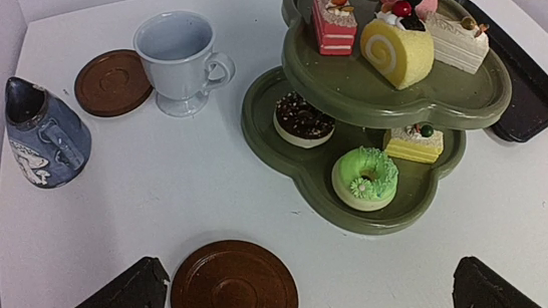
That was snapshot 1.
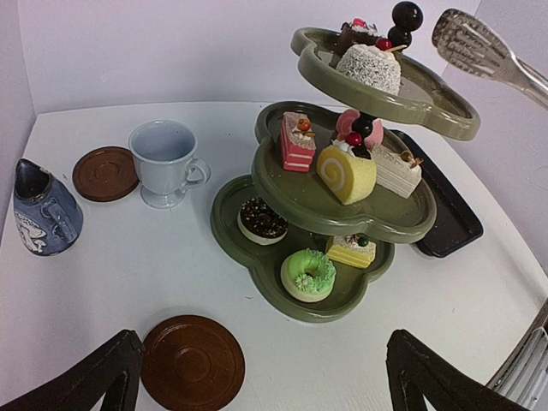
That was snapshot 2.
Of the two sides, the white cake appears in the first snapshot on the right.
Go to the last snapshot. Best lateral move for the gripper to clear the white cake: left.
